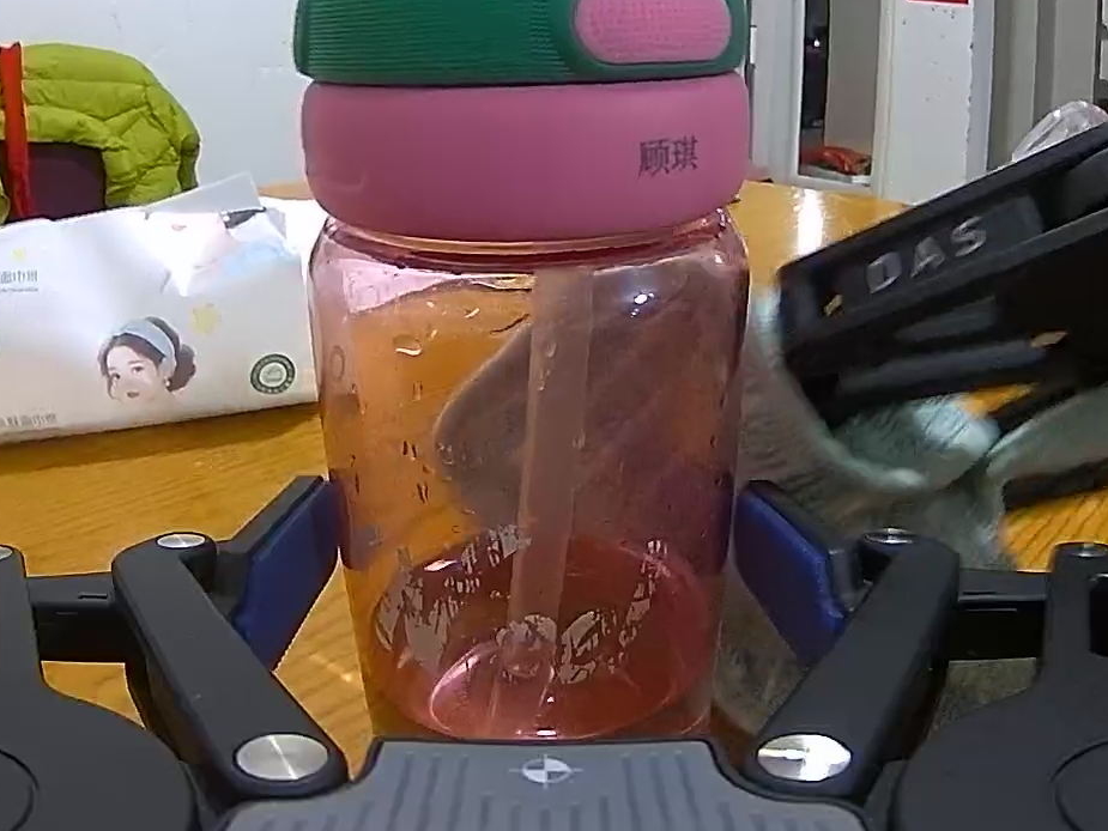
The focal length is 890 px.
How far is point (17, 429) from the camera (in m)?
0.302
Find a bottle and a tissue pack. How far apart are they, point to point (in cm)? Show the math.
Bottle: at (533, 162), depth ≈ 10.0 cm
Tissue pack: at (126, 329), depth ≈ 31.4 cm
Difference across the image ≈ 16.4 cm
Depth difference = 31.4 − 10.0 = 21.4 cm
Straight-line distance = √(difference across the image² + depth difference²) = √(16.4² + 21.4²) = 27.0 cm
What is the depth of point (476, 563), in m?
0.117
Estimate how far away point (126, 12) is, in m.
1.459
